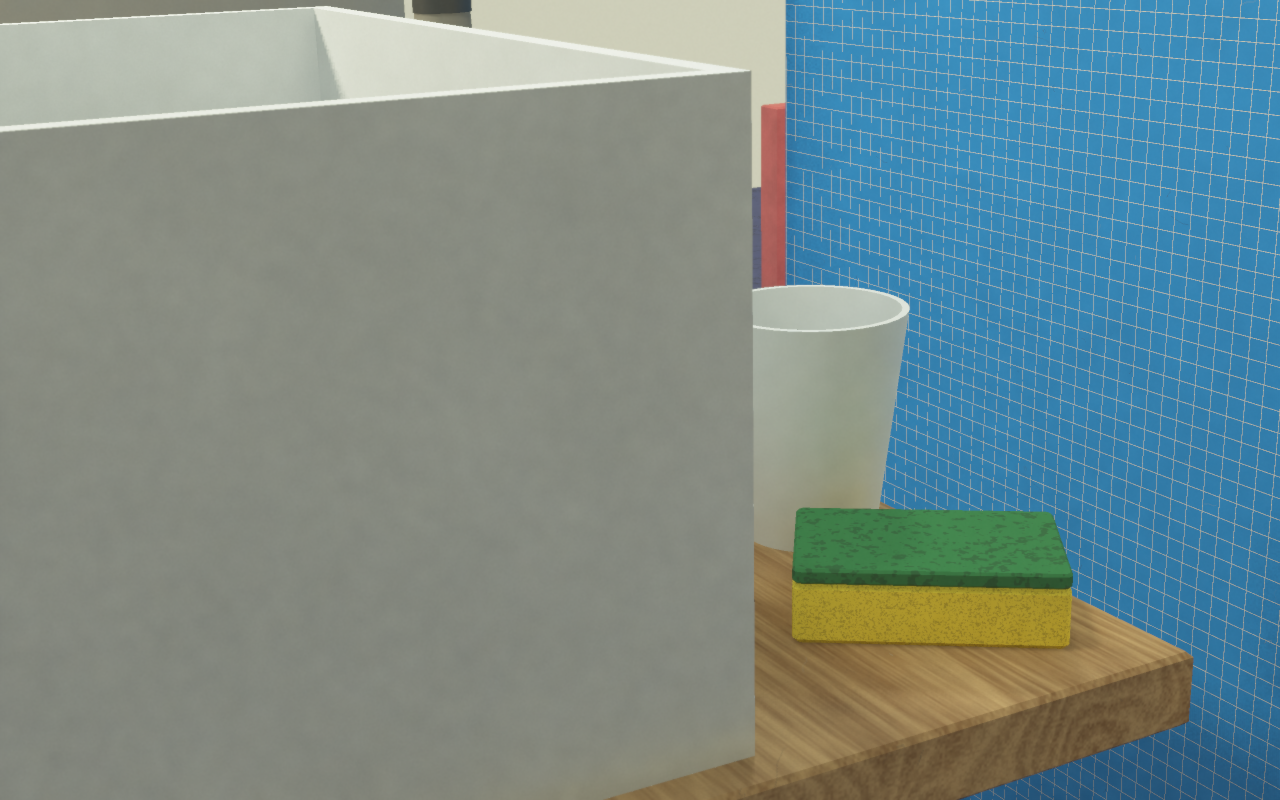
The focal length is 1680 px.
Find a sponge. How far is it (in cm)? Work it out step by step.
Position in the image: (930, 578)
Endpoints: (792, 573), (1072, 580)
Size in the image = sqrt((1072 - 792)**2 + (580 - 573)**2) = 280 px
Real size ~ 10.1 cm
Distance from the camera = focal length * real size / size in the image = 1680 * 10.1 / 280 = 60.6 cm
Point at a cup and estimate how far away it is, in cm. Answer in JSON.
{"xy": [821, 400], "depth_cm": 68.5}
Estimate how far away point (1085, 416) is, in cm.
116.5
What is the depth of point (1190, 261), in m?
1.06
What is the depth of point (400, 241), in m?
0.45
